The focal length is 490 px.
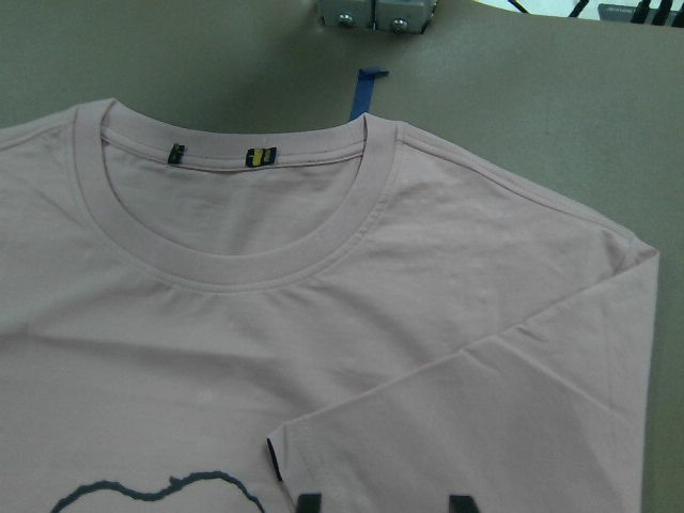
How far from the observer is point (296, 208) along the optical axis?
266 millimetres

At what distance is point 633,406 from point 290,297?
166mm

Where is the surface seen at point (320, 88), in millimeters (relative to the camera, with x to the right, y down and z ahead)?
(-14, -99, 293)

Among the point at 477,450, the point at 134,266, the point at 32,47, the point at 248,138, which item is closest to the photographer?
the point at 477,450

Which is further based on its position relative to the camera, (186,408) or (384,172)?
(384,172)

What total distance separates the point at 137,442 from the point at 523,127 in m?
0.256

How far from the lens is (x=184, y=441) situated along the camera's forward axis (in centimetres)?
22.8

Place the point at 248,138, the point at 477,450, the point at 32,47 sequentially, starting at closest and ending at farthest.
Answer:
the point at 477,450, the point at 248,138, the point at 32,47

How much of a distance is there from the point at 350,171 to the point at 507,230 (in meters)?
0.089

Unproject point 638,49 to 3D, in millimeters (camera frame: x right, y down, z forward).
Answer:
(174, -121, 289)

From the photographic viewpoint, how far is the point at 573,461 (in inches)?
8.39

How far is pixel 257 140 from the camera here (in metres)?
0.283

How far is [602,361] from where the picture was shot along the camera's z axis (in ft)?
0.745

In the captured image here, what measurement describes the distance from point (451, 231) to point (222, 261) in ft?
0.394

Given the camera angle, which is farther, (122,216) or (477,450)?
(122,216)

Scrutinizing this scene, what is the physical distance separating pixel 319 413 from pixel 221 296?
0.076m

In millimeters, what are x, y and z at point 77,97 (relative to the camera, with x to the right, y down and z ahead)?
(-164, -97, 303)

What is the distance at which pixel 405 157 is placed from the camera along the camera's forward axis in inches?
10.71

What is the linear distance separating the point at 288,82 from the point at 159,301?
0.485 ft

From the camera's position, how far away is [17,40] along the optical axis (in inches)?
12.76

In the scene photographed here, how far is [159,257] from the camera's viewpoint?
262 millimetres

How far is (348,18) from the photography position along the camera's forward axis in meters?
0.297

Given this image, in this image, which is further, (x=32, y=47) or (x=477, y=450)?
(x=32, y=47)
